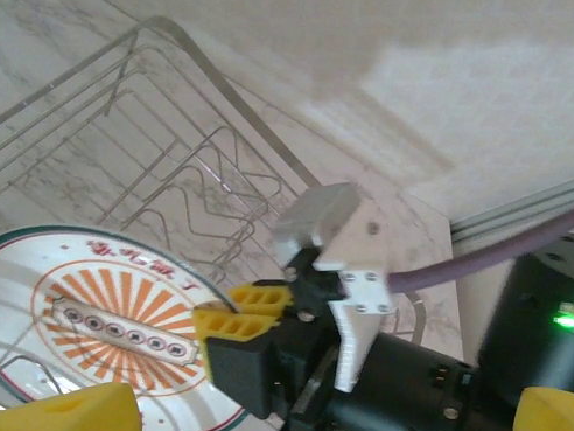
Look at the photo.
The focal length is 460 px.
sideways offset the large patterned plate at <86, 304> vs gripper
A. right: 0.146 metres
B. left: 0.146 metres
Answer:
B
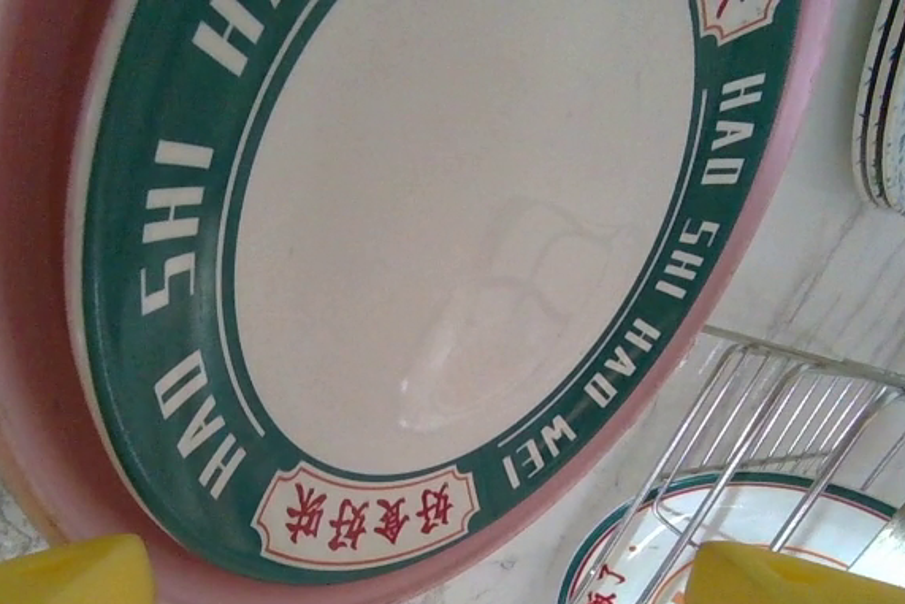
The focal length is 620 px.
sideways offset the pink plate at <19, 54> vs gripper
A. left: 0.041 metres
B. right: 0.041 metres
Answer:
A
